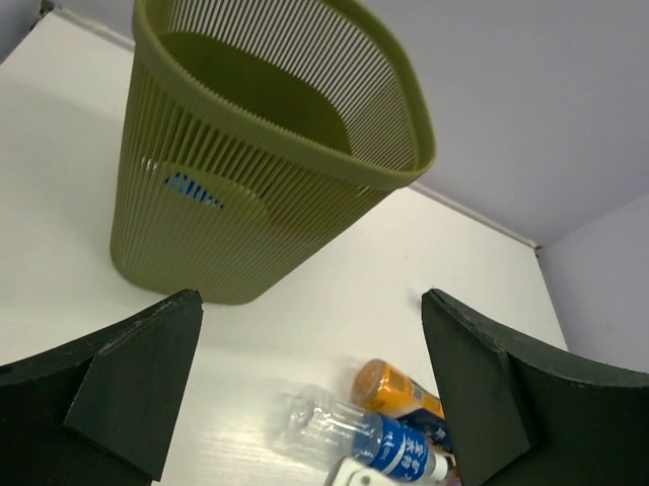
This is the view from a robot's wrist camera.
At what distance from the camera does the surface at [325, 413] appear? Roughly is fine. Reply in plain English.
Relative to the camera, the surface at [325, 413] sits at a depth of 484 mm.
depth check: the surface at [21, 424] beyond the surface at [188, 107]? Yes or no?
No.
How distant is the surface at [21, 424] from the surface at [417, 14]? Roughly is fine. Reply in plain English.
Measured point to point, the surface at [417, 14] and the surface at [21, 424] are 692 mm apart.
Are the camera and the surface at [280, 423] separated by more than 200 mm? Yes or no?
Yes.
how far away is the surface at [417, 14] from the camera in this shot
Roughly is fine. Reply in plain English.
Looking through the camera, the surface at [417, 14] is about 604 mm away.
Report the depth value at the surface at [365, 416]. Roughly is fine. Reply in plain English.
The camera is separated from the surface at [365, 416] by 463 mm.
